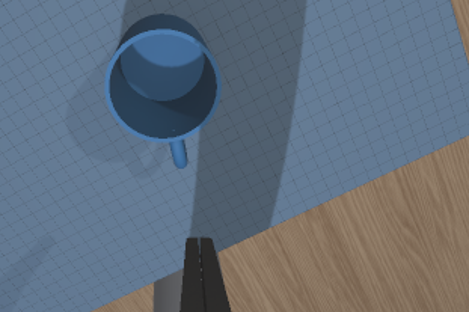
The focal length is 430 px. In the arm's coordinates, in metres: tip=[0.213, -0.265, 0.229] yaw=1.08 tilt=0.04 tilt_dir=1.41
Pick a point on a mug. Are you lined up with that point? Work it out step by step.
Mug: pixel (163, 82)
Spot straight below the gripper: (176, 84)
Offset right in the image ≈ -0.011 m
Offset up in the image ≈ 0.002 m
Image right, in the arm's axes = (cos(yaw), sin(yaw)) = (cos(1.08), sin(1.08)) = (0.471, 0.882)
Image up, in the arm's axes = (-sin(yaw), cos(yaw)) = (-0.882, 0.471)
Move = offset right · image right + offset up · image up = -0.011 · (0.471, 0.882) + 0.002 · (-0.882, 0.471) = (-0.007, -0.009) m
New position = tip + move = (0.213, -0.265) + (-0.007, -0.009) = (0.206, -0.274) m
Distance to move = √((-0.007)² + (-0.009)²) = 0.011 m
Lined up (within 0.02 m)? 0.011 < 0.02, so yes
